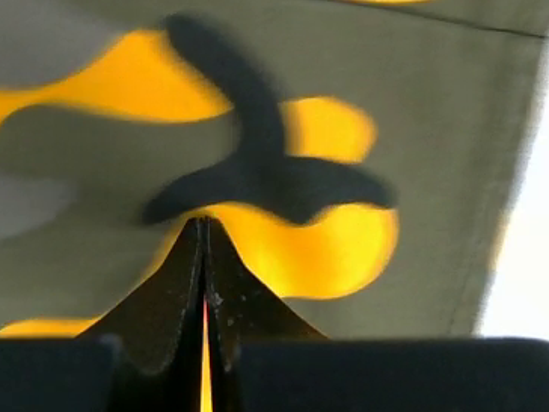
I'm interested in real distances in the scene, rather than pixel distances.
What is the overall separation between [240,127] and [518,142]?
0.247 feet

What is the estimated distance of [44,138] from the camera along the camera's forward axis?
0.145 meters

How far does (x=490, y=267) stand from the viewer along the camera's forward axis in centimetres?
17.8

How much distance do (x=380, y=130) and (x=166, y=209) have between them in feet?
0.202

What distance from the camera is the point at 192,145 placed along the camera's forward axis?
0.153 meters

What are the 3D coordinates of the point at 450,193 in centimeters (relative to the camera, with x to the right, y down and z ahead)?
(4.9, -0.4, 17.1)

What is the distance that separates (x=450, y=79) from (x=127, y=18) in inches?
3.41

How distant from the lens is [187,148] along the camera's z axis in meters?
0.153

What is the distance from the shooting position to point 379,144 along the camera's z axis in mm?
164

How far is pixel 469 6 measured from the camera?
15.6cm

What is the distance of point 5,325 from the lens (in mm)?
160

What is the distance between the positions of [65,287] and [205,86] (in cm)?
6.7

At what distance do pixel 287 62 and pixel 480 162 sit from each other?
60mm

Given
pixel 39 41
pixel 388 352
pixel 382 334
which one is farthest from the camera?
pixel 382 334

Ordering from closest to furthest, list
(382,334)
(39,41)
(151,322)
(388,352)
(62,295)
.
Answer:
(388,352) → (151,322) → (39,41) → (62,295) → (382,334)

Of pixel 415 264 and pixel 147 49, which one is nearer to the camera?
pixel 147 49

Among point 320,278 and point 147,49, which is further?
point 320,278

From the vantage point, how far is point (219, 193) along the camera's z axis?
0.160 metres

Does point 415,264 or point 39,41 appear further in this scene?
point 415,264

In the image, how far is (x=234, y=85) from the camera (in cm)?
15.0

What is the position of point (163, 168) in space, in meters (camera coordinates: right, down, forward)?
(-0.029, -0.010, 0.154)

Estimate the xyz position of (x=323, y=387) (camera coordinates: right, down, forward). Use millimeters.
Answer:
(3, 10, 34)
